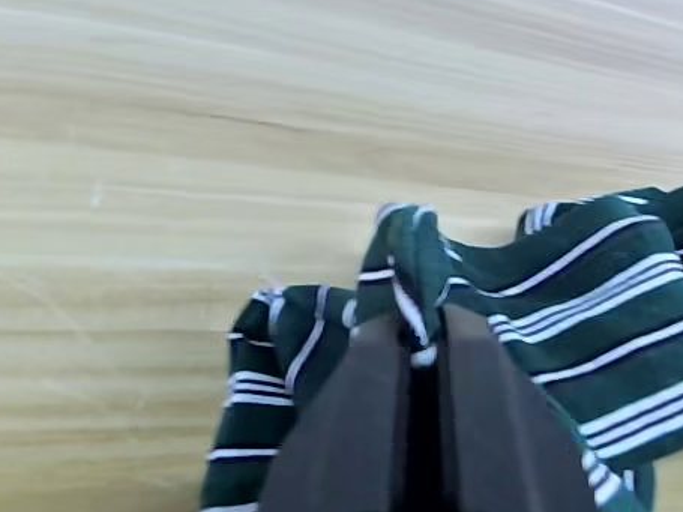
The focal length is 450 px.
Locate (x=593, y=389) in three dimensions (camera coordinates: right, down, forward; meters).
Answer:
(0.062, 0.033, 0.104)

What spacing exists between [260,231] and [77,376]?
0.228ft

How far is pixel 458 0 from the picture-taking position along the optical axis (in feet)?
0.981

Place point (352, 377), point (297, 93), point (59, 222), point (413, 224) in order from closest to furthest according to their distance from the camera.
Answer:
1. point (352, 377)
2. point (413, 224)
3. point (59, 222)
4. point (297, 93)

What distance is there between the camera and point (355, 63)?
23.4cm

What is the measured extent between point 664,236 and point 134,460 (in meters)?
0.151

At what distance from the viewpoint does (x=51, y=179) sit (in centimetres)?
16.2

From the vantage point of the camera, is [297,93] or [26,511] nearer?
[26,511]

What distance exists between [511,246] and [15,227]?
0.494ft

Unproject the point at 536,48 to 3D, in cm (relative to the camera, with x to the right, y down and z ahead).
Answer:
(12.0, -12.7, 28.1)

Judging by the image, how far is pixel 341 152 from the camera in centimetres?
19.7

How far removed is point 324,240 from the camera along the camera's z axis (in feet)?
0.551

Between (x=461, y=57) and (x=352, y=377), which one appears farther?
(x=461, y=57)

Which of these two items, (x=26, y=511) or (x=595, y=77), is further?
(x=595, y=77)

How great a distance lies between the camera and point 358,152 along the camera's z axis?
7.82 inches

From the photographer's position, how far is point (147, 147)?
17.8 cm

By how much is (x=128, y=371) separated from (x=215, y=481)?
53mm

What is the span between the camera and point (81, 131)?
177 mm

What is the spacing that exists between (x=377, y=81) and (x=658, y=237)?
15.4 cm

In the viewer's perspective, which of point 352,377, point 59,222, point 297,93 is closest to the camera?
point 352,377

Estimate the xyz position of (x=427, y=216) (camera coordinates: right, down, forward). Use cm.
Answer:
(2.0, -0.9, 10.3)

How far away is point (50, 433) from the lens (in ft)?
0.387

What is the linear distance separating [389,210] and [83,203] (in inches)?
4.22
